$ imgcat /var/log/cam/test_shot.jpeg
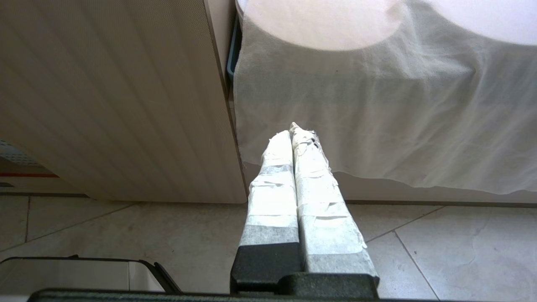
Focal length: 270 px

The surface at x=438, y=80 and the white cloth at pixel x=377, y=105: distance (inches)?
3.2 inches.
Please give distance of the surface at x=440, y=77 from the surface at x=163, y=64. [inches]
13.8 inches.
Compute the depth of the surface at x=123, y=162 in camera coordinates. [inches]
20.6 inches.
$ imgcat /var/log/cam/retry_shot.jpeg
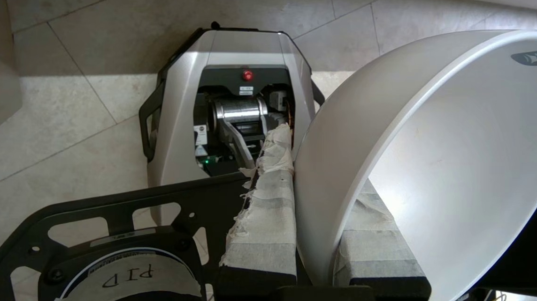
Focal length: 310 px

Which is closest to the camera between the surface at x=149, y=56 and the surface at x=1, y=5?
The surface at x=1, y=5.
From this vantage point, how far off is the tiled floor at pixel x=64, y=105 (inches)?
36.9 inches.
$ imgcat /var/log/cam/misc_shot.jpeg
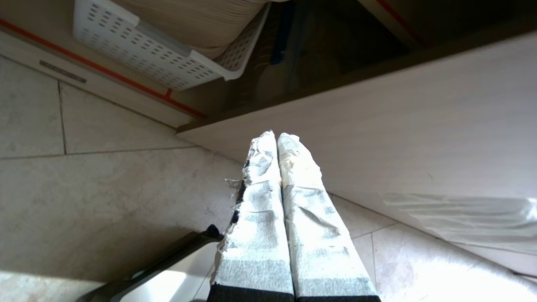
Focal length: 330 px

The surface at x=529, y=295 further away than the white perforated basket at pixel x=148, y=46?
Yes.
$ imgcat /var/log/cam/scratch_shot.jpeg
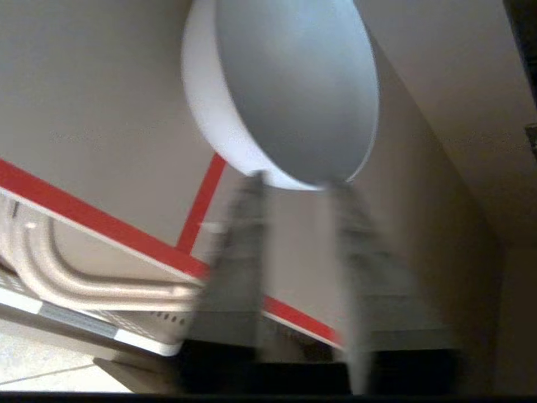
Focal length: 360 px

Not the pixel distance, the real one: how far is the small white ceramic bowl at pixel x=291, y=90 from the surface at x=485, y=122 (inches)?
11.2 inches.
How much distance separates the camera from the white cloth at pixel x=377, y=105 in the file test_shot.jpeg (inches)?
14.6 inches.
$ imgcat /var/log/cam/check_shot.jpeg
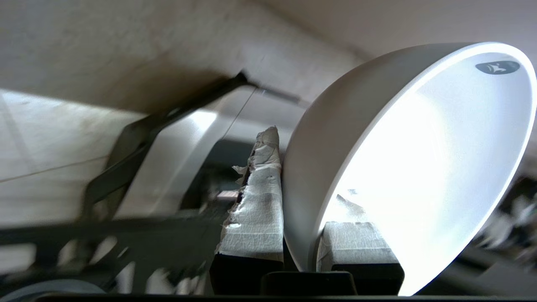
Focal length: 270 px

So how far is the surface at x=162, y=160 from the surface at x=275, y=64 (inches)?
17.8 inches.
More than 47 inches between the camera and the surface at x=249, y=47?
No.
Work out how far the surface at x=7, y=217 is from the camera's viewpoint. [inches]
21.5 inches.
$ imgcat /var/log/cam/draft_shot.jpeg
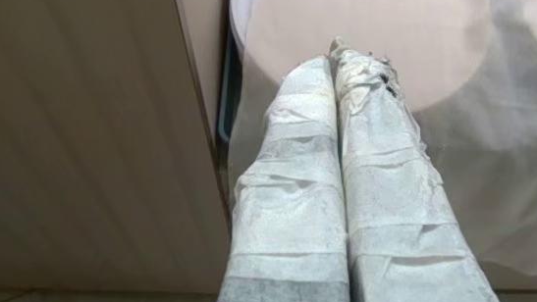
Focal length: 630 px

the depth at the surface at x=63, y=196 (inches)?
24.4 inches.
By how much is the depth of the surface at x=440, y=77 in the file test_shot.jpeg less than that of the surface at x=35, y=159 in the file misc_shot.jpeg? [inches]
8.4 inches.
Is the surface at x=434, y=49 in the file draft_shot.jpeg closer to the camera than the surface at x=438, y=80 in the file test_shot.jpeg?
No.
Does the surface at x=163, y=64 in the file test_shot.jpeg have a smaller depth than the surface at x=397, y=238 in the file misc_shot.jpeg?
Yes.
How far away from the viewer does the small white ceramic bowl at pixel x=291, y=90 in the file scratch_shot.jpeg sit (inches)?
7.7 inches.
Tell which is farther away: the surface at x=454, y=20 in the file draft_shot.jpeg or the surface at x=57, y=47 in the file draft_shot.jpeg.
The surface at x=454, y=20 in the file draft_shot.jpeg.
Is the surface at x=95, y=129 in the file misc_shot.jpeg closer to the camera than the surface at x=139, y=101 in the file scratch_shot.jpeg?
No.
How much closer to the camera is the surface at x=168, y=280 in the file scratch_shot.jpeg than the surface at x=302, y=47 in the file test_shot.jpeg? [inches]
1.8 inches.
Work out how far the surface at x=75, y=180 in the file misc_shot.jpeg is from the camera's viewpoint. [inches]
23.5 inches.
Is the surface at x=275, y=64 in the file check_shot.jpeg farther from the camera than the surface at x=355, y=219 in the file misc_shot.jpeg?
No.
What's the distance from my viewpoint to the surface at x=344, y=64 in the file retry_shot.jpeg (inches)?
51.1 inches.
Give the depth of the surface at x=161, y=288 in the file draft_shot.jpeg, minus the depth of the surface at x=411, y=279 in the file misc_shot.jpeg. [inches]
-14.9 inches.
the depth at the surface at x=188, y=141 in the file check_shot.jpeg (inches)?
17.2 inches.
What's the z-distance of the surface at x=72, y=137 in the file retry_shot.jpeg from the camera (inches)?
38.4 inches.
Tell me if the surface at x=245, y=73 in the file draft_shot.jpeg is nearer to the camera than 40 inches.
Yes.
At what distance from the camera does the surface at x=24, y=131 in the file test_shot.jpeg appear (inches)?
17.3 inches.
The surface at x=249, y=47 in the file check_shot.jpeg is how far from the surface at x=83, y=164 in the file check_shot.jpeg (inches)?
18.6 inches.
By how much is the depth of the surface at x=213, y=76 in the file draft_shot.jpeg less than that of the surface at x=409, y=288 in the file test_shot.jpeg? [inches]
3.7 inches.
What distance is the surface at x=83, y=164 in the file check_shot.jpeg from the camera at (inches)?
23.0 inches.
